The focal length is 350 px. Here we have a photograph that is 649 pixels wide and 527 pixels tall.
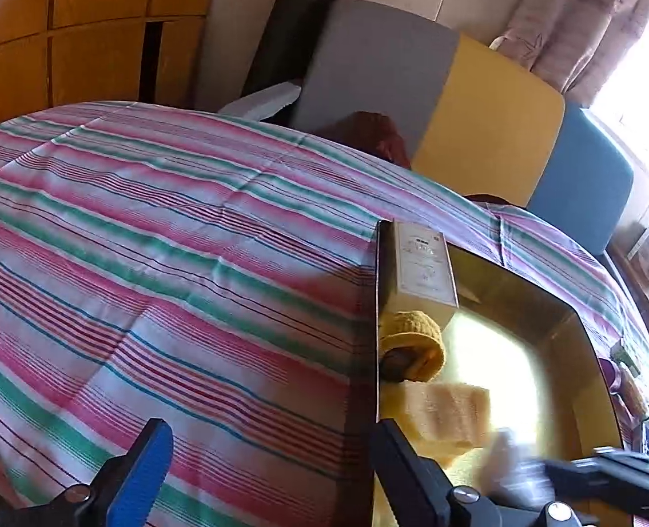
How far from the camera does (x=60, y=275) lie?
0.751ft

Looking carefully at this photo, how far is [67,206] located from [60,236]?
0.175ft

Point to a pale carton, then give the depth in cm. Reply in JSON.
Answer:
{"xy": [422, 267], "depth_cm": 27.6}

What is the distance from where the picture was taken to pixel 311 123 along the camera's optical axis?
101.9 cm

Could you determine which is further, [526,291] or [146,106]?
[146,106]

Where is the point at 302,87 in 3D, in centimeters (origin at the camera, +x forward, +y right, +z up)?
(97.8, -4.8, 54.2)

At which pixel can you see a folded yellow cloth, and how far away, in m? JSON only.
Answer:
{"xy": [445, 415], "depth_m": 0.175}

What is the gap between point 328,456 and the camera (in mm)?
193

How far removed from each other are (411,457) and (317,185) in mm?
397

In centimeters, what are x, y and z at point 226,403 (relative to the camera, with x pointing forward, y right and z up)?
(19.7, -6.0, -8.5)

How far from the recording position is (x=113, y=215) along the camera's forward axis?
0.303 meters

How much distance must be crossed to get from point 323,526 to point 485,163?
1.041 metres

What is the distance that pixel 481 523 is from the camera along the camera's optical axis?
58 mm

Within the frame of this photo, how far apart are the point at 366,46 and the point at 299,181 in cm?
72.9

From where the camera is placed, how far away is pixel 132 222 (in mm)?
302

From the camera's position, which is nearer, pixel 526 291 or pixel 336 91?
pixel 526 291

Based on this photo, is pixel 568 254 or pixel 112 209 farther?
pixel 568 254

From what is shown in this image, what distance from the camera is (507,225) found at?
55.2cm

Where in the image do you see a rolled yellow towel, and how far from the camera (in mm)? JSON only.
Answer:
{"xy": [413, 338], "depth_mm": 201}

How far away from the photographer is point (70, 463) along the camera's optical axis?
0.435ft
